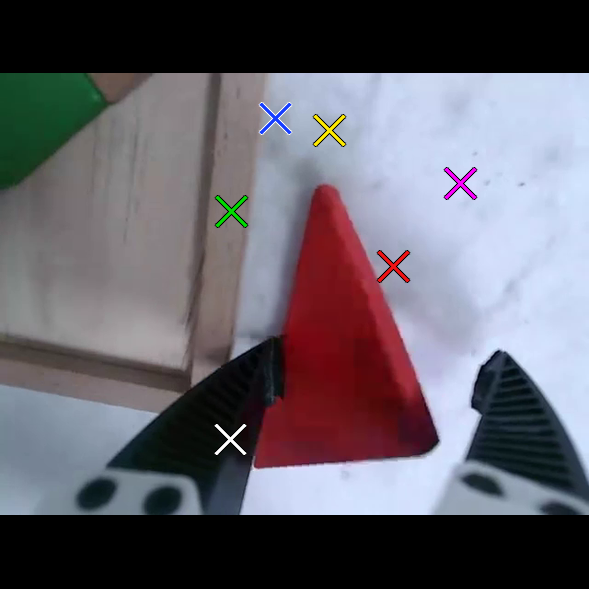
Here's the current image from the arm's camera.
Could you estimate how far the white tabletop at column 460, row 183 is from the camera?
~10.7 cm
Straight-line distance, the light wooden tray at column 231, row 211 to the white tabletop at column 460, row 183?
~5.9 cm
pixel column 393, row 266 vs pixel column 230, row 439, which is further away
pixel column 393, row 266
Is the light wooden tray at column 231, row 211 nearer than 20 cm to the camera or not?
yep
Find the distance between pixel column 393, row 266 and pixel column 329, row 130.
~4.0 cm
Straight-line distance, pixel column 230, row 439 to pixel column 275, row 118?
~7.6 cm
